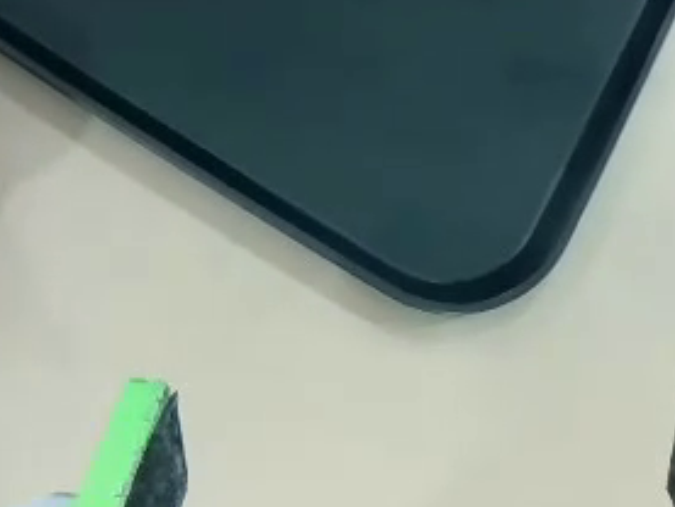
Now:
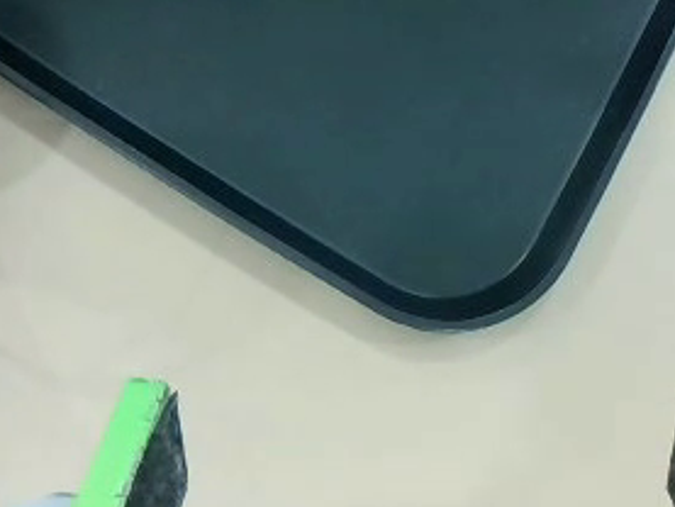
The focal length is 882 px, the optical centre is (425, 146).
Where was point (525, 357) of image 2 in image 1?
[524, 337]
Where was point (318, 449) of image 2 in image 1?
[330, 427]
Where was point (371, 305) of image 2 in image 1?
[381, 288]
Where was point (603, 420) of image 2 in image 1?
[597, 397]
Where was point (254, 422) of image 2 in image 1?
[270, 402]
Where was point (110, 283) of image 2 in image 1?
[131, 270]
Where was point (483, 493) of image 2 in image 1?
[487, 468]
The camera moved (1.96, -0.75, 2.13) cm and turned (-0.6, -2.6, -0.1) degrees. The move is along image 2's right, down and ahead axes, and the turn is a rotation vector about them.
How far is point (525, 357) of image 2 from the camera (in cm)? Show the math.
Match in image 1: (524, 337)
Lens distortion: small
With the camera's turn undone = (524, 337) rotated by (0.6, 2.6, 0.1) degrees = (564, 329)
Shift in x = 564 − 525 = 39 px
Pixels from centre = 564 − 425 = 139 px
Depth = (focal length × move right − pixels from centre × move ahead) / shift = (882 × 1.96 − 139 × 2.13) / 39 = (1728.72 − 296.07) / 39 = 1432.65 / 39 = 36.7 cm
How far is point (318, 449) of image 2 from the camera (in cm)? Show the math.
Match in image 1: (330, 427)
Lens distortion: too large to triangulate
Depth by eye ≈ 34.1 cm
